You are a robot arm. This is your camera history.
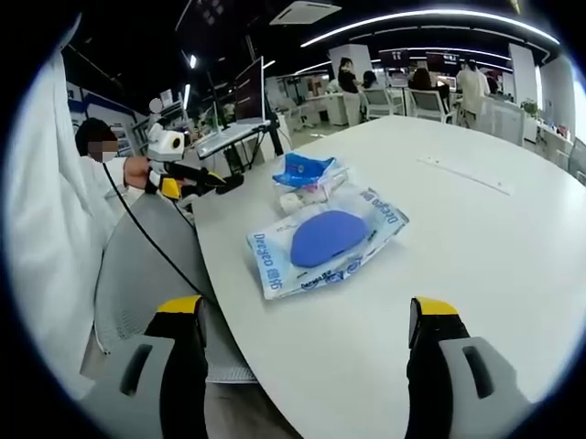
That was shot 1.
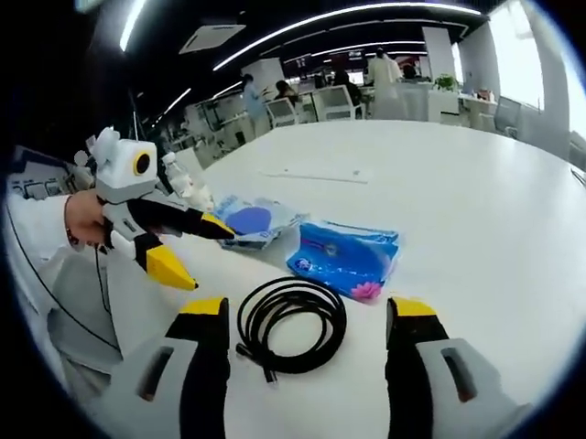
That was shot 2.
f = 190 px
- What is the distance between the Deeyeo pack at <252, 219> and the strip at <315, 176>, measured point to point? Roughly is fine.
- 8 inches
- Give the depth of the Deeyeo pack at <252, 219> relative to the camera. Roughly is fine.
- 14 inches
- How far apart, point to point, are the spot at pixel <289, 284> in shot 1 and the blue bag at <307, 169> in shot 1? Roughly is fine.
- 9 inches
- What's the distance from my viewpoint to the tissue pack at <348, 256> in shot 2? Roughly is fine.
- 9 inches
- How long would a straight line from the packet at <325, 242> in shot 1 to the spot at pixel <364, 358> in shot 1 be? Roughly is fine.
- 6 inches
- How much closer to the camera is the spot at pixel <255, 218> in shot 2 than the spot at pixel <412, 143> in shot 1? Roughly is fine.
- 9 inches
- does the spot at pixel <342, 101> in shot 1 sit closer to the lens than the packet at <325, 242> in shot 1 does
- no
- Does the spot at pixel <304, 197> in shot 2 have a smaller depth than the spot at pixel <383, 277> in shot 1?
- no
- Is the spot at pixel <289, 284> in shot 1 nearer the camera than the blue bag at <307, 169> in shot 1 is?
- yes
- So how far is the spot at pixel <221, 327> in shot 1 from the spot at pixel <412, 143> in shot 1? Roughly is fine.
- 29 inches
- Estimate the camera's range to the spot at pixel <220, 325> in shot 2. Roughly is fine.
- 3 inches
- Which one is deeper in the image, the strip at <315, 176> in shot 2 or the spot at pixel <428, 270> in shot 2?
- the strip at <315, 176> in shot 2
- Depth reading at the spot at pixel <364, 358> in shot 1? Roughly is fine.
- 6 inches
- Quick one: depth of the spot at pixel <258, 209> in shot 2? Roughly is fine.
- 14 inches
